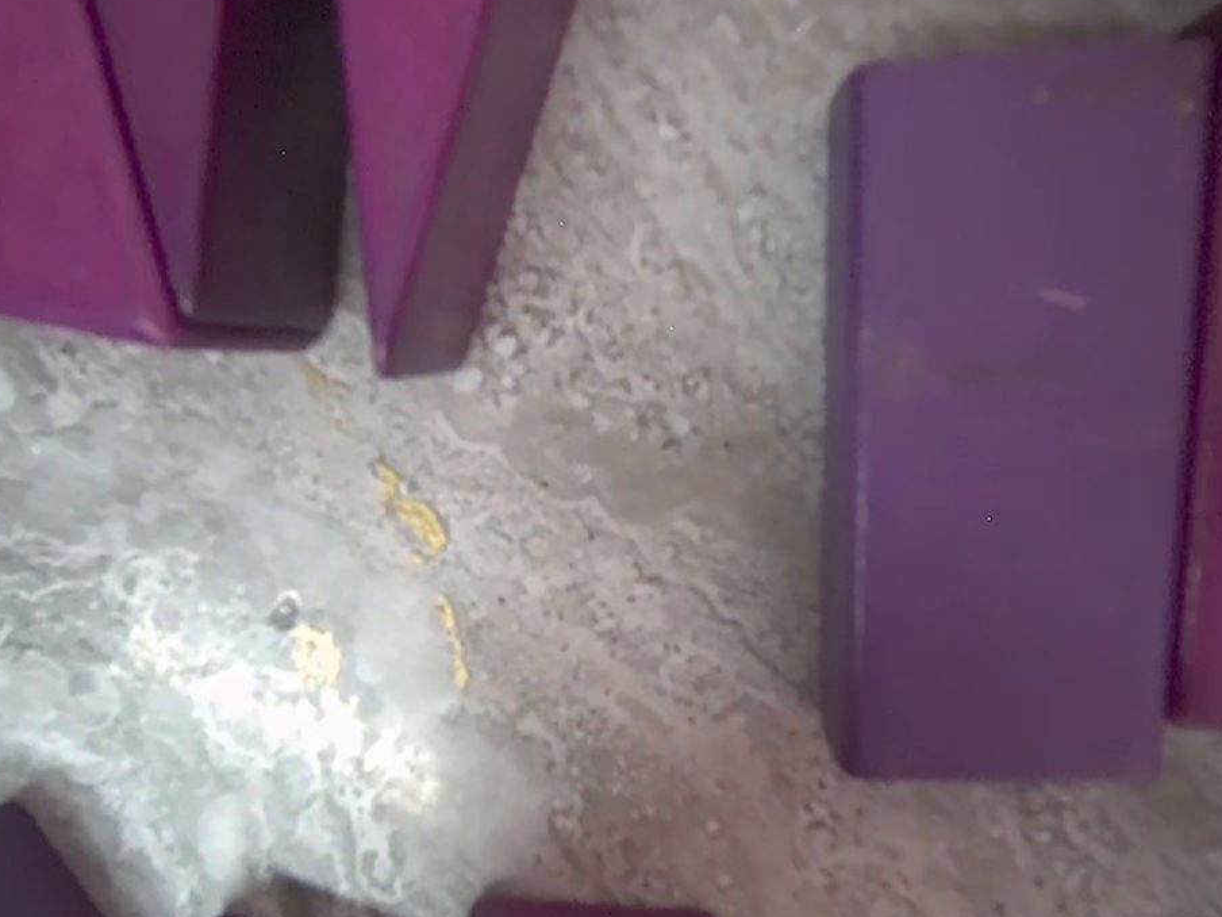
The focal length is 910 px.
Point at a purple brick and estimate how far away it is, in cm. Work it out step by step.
Position in the image: (1022, 167)
Edge pixels: (829, 404), (1187, 411)
Size in pixels = √((1187 − 829)² + (411 − 404)²) = 358 px
Real size ≈ 3.0 cm
Depth = focal length × real size ÷ size in pixels = 910 × 3.0 ÷ 358 = 7.6 cm
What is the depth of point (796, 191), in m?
0.093
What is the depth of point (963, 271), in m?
0.079
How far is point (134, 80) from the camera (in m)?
0.068
